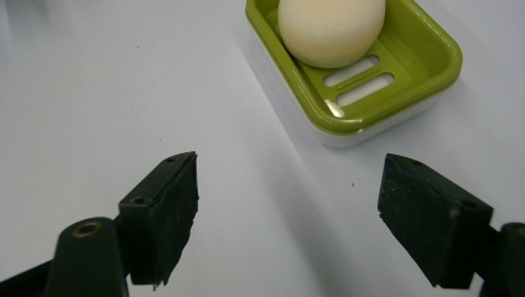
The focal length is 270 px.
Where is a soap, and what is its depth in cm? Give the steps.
Position in the image: (331, 27)
Opposite edges: (281, 34), (378, 34)
Apparent span = 378 − 281 = 97 px
Actual span ≈ 6.0 cm
Depth = focal length × actual span / apparent span = 270 × 6.0 / 97 = 16.7 cm
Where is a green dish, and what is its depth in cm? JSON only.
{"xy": [416, 52], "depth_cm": 17.4}
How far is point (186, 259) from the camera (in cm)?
16.7
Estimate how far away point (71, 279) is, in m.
0.051
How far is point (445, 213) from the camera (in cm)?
6.7
